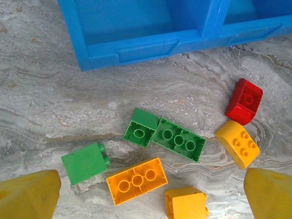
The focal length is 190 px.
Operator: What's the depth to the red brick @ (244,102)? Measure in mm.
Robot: Depth: 251 mm.
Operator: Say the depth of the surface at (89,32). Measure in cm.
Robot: 24.5 cm, roughly.
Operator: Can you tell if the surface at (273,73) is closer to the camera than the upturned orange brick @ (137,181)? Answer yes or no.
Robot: no
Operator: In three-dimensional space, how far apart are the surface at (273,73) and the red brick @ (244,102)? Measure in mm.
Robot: Just about 96 mm.
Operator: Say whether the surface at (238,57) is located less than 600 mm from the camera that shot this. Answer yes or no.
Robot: yes
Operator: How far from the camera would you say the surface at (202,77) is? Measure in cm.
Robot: 26.8 cm.
